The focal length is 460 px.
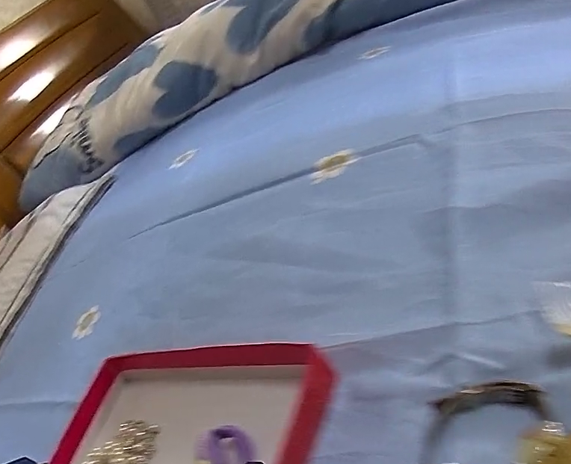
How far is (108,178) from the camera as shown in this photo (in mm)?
873

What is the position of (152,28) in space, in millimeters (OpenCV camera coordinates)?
(-537, -837, 1668)

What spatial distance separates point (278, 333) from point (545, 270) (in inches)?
6.71

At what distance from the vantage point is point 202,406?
0.28 meters

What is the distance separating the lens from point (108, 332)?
0.44 metres

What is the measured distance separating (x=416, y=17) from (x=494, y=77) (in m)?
0.32

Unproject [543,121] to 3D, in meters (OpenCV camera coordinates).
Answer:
(0.198, -0.100, 0.321)

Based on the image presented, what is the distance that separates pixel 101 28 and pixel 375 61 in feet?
4.26

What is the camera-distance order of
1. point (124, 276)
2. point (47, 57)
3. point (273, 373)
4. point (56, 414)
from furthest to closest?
point (47, 57), point (124, 276), point (56, 414), point (273, 373)

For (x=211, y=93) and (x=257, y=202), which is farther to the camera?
(x=211, y=93)

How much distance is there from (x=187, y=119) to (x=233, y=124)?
23.8cm

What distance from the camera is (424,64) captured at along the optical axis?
52.2 centimetres

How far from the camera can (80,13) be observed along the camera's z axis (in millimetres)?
1425

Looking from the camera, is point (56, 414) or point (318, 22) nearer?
point (56, 414)

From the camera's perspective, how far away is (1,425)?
44.3 centimetres

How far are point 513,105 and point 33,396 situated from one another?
0.56 meters

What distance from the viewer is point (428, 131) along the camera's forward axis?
391 millimetres

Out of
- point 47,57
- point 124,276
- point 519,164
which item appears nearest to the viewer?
point 519,164

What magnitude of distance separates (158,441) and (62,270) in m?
0.50

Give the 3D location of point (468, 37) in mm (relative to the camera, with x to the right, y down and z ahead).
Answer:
(221, -268, 534)

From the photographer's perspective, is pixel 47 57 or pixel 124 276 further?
pixel 47 57

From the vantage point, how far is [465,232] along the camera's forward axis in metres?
0.27

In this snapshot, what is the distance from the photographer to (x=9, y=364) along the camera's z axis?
554 millimetres
